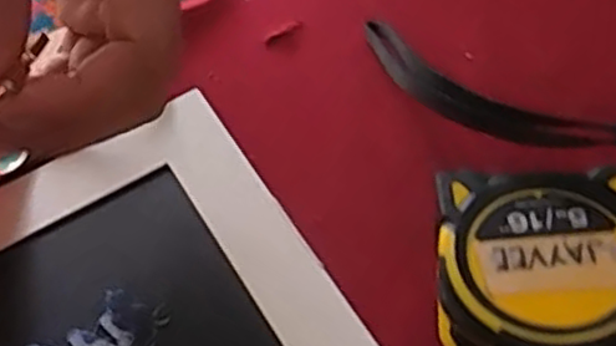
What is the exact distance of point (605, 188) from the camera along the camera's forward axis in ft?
0.812

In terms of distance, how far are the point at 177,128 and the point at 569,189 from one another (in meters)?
0.144

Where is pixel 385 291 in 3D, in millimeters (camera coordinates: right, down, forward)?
(25, 39, 263)

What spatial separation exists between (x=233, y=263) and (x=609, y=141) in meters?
0.127

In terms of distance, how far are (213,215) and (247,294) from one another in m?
0.034

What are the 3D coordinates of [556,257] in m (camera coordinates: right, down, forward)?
(0.072, 0.024, 0.234)

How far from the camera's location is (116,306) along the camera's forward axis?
10.52 inches

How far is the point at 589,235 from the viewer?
0.777ft

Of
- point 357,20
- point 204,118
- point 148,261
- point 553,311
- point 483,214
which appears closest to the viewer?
point 553,311

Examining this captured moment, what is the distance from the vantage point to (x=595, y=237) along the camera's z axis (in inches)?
9.30

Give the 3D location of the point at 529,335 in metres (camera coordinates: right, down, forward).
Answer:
(0.061, 0.044, 0.220)

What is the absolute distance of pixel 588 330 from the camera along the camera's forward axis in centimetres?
21.8

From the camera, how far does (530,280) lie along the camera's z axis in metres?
0.230

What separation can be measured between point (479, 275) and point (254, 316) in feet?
0.245

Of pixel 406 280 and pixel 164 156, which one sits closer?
pixel 406 280

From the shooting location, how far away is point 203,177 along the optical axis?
29.2cm

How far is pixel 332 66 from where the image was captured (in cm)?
33.2

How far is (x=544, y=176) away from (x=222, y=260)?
110mm

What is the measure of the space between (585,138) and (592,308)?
5.5cm

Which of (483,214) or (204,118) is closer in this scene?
(483,214)

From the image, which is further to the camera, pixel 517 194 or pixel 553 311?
pixel 517 194

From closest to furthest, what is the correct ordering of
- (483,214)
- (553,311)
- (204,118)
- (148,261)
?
(553,311) → (483,214) → (148,261) → (204,118)

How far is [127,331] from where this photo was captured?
26.1cm
